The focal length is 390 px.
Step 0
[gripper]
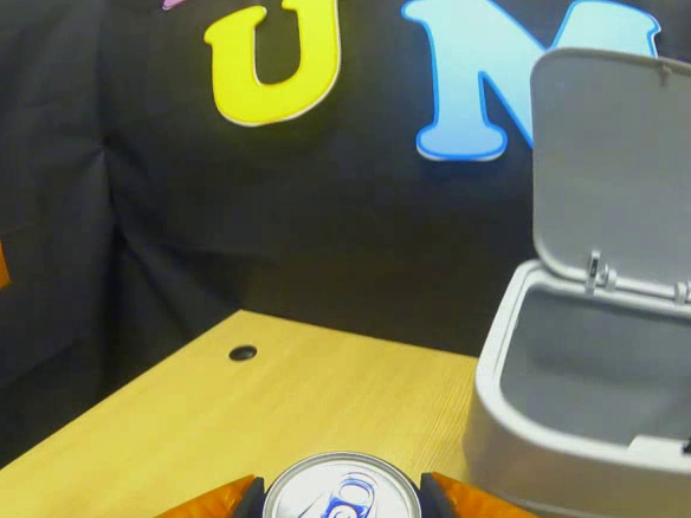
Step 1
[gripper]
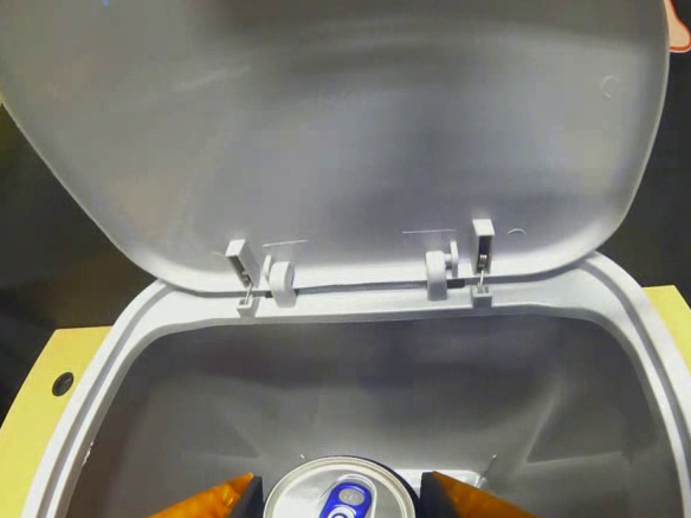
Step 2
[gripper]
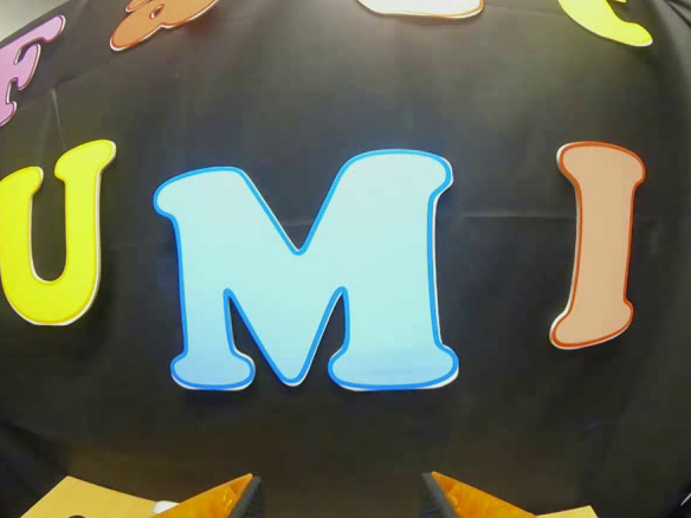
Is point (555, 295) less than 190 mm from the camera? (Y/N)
N
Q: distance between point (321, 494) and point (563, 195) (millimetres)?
554 mm
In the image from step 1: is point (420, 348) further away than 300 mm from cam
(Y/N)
N
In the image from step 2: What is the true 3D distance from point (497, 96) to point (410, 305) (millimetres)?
306 mm
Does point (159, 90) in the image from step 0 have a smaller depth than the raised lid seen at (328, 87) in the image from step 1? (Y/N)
N
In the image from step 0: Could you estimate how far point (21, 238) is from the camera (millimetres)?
667 mm
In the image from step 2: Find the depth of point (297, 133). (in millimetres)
414 mm
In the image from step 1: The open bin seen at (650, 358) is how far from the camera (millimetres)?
82 mm
